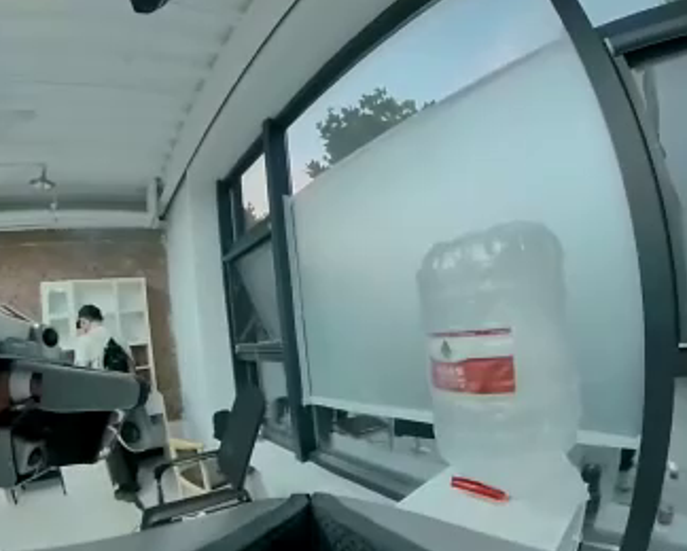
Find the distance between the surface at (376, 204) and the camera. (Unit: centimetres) 145.9
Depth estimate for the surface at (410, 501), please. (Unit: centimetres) 53.3
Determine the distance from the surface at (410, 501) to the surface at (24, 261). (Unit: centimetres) 376.0
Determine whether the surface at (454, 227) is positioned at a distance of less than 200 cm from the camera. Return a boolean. true
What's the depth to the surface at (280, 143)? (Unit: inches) 81.4
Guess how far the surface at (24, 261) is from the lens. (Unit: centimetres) 231.0
